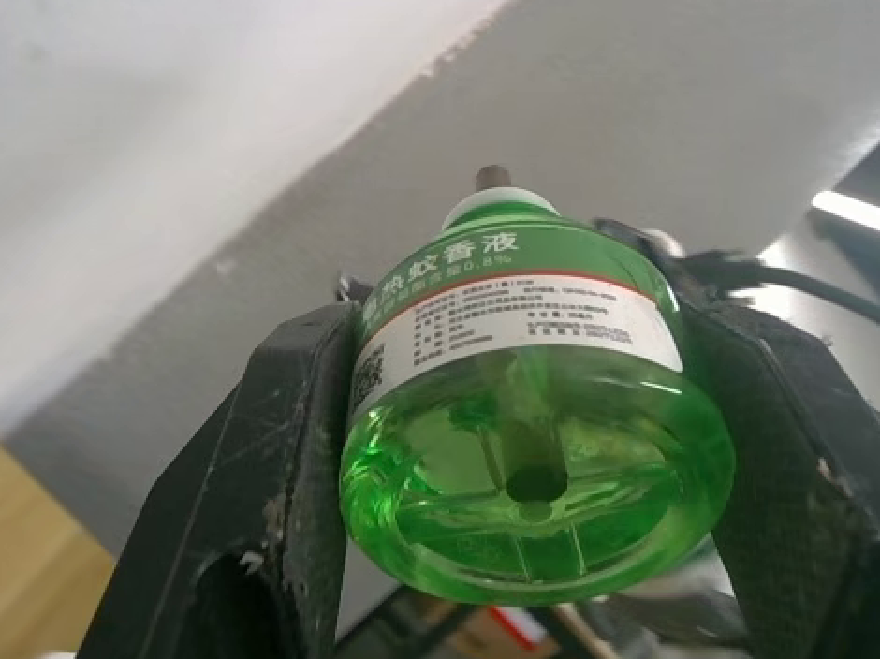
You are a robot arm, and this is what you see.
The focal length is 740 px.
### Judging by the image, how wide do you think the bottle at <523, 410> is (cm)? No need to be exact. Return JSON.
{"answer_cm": 4}

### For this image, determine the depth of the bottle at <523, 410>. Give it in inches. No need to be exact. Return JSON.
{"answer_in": 3}

